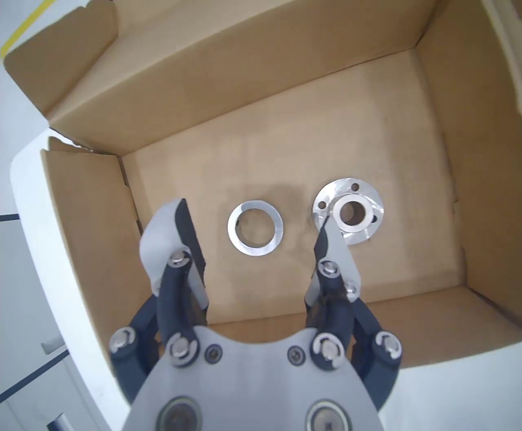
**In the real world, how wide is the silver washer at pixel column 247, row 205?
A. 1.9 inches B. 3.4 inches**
A

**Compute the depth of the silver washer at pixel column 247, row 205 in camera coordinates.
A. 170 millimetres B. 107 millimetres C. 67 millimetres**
A

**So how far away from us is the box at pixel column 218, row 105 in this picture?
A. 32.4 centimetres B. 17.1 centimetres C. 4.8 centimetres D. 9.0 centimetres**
B

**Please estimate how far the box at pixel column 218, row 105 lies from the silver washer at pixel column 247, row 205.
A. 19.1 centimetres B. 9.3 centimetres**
B

